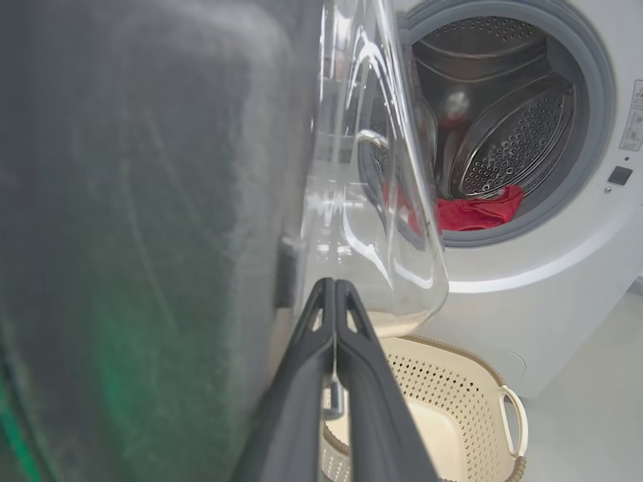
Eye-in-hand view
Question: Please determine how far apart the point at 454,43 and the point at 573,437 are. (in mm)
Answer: 796 millimetres.

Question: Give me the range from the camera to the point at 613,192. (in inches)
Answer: 15.7 inches.

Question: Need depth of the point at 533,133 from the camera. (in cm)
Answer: 67.7 centimetres.

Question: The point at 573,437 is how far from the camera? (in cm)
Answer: 56.3 centimetres.

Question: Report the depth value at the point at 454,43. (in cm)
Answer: 64.3 centimetres.

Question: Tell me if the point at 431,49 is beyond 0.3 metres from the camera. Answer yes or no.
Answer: Yes.

